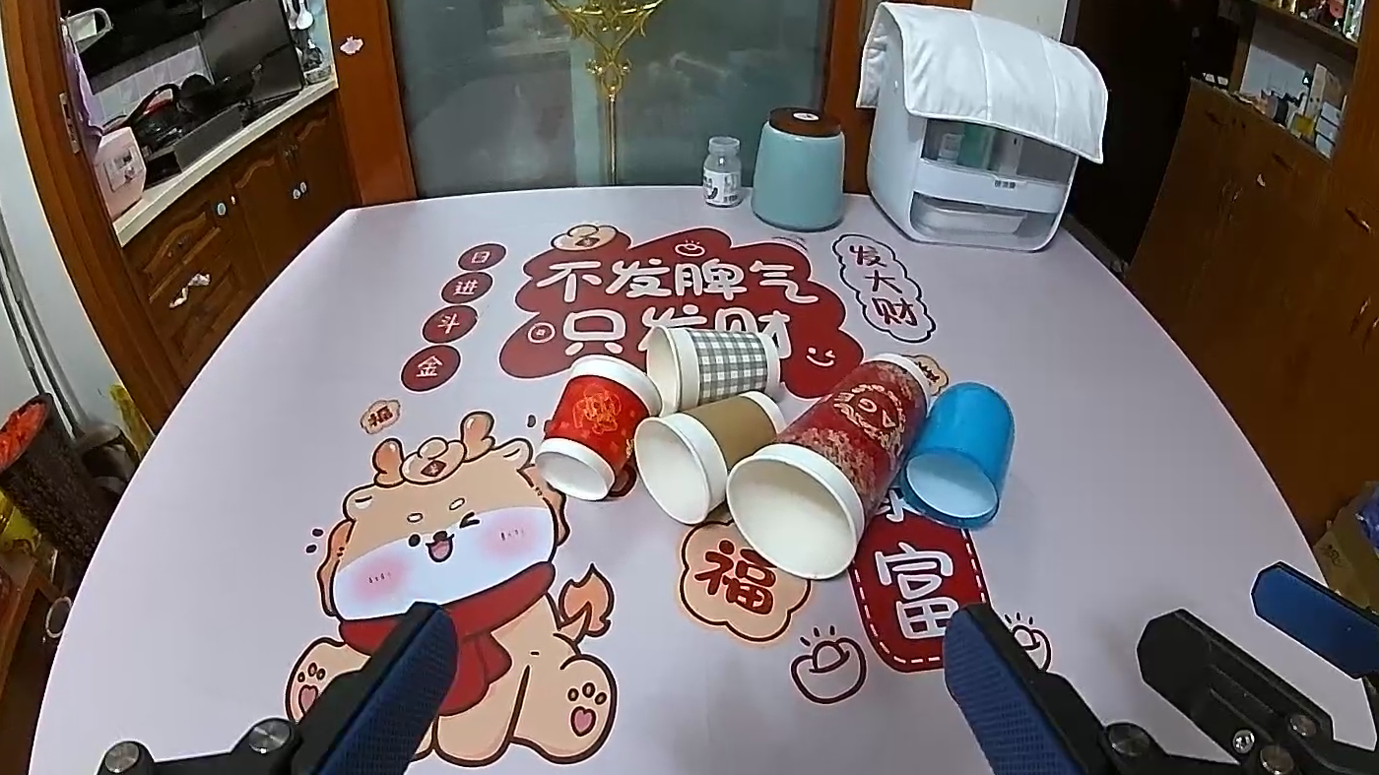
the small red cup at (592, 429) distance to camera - 380 mm.
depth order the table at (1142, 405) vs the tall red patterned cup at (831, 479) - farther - The table.
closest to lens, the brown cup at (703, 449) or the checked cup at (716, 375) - The brown cup.
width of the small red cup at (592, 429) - 55 mm.
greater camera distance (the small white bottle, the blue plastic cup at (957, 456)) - The small white bottle.
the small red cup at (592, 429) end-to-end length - 99 mm.
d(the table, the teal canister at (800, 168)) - 466 mm.
